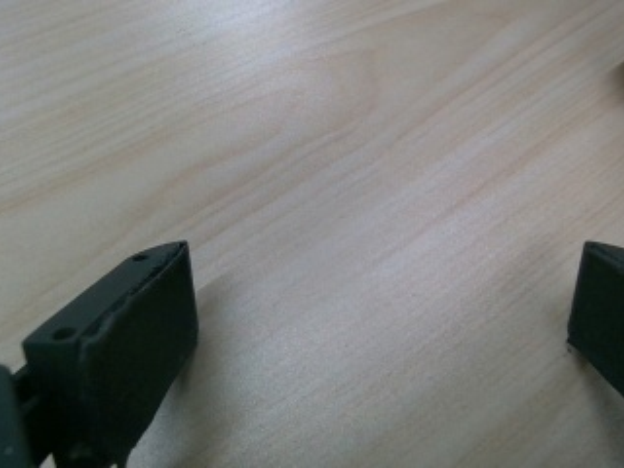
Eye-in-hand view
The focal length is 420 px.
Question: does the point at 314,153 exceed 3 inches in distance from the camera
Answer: yes

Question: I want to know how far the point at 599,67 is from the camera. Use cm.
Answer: 14.0 centimeters

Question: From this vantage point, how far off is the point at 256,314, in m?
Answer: 0.108 meters

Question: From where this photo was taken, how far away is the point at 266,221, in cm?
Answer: 12.1 centimeters

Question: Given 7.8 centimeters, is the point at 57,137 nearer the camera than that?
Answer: no

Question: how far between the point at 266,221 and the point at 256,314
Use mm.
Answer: 27 millimeters

